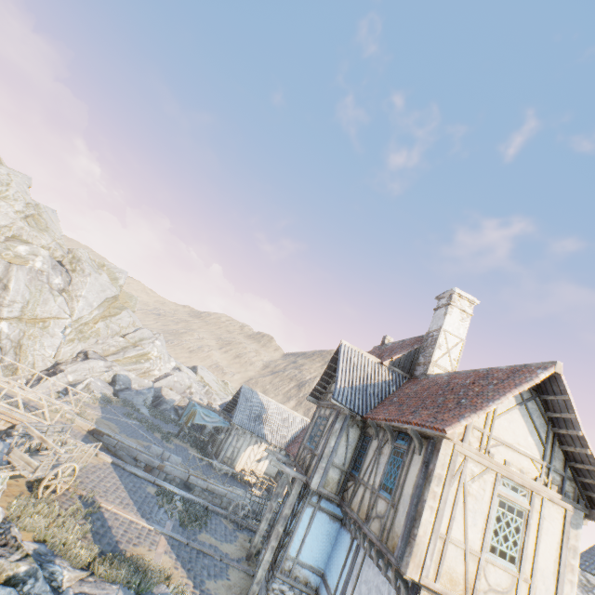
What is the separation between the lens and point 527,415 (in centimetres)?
818

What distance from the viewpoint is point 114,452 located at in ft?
58.4

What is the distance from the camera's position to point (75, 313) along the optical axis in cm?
3228

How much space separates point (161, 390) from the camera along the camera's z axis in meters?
35.1

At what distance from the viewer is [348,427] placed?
1154cm

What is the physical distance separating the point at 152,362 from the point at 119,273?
1329cm

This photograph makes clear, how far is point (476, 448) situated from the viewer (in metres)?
7.64

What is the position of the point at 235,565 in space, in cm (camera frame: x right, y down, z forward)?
(-240, 1041, 1155)

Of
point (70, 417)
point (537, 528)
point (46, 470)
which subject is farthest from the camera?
point (70, 417)

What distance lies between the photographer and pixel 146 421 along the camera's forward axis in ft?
82.5

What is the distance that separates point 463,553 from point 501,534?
111 centimetres

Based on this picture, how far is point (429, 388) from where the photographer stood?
1119 centimetres

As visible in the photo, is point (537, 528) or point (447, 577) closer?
point (447, 577)

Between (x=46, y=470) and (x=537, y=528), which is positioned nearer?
(x=537, y=528)

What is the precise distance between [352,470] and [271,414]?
17257 mm

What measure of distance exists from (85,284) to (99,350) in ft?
25.4

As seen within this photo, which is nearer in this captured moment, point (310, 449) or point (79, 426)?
point (310, 449)

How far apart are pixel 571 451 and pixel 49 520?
14736mm

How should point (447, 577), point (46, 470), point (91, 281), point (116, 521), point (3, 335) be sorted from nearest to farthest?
point (447, 577) → point (46, 470) → point (116, 521) → point (3, 335) → point (91, 281)

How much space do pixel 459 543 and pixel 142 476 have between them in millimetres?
14330

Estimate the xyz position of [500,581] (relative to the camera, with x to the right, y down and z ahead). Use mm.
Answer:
(4596, 6425, 6730)

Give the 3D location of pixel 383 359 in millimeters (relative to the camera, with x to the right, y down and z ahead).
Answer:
(4327, 3111, 14969)

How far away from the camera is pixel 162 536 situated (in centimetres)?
1101
